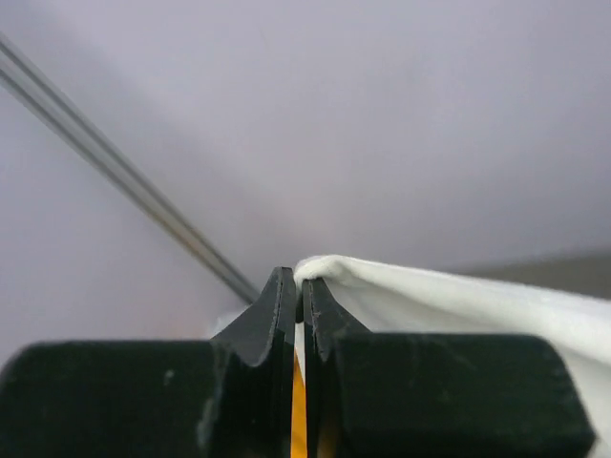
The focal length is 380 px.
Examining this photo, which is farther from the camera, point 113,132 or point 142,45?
point 113,132

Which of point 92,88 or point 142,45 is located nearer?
point 142,45

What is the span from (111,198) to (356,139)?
1.099ft

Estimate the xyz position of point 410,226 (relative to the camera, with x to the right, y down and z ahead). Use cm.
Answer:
(16.1, -0.7, 58.4)

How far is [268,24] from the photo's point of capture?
35.7 centimetres

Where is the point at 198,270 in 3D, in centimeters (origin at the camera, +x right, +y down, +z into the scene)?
(-18.7, 6.8, 64.8)

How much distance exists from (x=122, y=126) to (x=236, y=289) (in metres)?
0.373

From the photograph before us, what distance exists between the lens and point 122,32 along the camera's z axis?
1.223 ft

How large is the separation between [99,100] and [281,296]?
0.441 meters

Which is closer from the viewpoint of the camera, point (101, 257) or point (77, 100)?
point (77, 100)

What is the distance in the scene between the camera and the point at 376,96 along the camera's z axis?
410 mm

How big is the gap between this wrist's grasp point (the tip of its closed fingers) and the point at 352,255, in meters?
0.517

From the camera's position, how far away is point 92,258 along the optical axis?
0.463 metres

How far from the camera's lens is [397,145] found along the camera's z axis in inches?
18.15

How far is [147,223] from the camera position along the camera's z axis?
0.556 m

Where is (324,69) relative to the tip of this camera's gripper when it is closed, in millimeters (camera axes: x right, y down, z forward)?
(22, -187, 239)

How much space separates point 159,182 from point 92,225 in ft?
0.373

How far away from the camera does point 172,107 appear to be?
440 millimetres

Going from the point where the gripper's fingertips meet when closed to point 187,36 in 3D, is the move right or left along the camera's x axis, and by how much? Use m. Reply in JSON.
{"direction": "left", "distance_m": 0.115}

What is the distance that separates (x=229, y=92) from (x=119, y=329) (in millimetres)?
331

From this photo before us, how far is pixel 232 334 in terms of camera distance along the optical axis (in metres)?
0.083

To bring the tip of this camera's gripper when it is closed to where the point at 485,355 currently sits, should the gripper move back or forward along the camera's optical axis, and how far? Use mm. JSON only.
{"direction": "back", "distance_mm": 116}

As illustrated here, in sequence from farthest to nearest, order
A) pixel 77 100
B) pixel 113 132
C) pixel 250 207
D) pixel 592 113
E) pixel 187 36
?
pixel 250 207
pixel 113 132
pixel 77 100
pixel 592 113
pixel 187 36

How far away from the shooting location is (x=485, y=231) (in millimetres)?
580

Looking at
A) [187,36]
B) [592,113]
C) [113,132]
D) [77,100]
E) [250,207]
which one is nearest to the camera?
[187,36]

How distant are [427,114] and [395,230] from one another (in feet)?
0.708

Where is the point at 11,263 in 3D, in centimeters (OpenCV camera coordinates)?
(-30.1, 3.3, 37.8)
